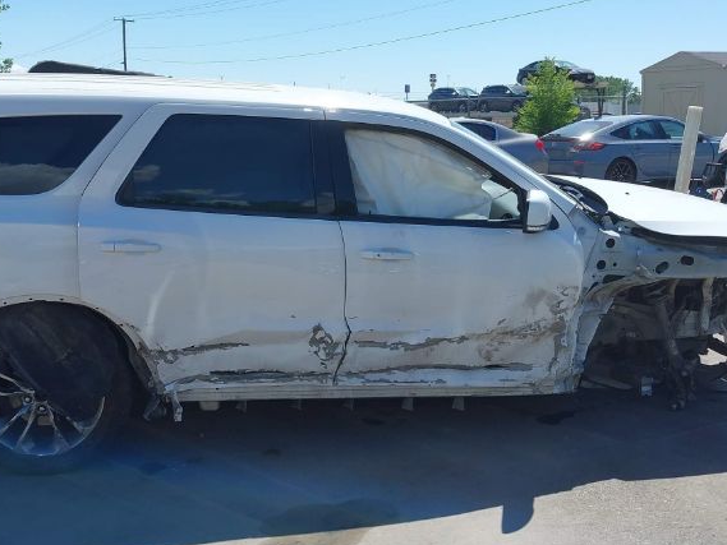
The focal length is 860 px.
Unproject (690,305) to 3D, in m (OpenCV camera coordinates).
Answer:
(1.98, 0.20, 5.43)

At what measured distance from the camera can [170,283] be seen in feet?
13.9

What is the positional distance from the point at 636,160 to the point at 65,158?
15931mm

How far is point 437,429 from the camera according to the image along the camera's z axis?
5.13 m

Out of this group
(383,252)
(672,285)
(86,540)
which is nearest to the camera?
(86,540)

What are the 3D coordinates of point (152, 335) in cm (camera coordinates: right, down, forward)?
(-106, 32, 430)

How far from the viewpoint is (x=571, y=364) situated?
4.95 metres

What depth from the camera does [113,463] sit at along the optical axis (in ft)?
14.8

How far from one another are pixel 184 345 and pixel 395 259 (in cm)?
116

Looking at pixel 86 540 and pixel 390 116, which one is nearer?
pixel 86 540

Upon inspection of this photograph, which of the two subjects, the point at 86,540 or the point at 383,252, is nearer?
the point at 86,540

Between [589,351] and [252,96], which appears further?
[589,351]

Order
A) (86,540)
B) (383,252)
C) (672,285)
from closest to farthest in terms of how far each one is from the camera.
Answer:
(86,540), (383,252), (672,285)

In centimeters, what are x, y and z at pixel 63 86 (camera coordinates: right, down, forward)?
(-158, -98, 441)

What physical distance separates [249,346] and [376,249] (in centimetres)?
82

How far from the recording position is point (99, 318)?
14.2ft

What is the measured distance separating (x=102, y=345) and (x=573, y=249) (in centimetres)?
256

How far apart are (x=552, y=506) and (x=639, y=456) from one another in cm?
84

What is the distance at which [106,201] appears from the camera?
166 inches

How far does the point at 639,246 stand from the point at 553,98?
2544 cm

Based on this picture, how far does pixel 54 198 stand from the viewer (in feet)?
13.7

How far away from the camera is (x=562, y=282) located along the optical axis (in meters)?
4.78

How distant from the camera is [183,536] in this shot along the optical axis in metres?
3.87
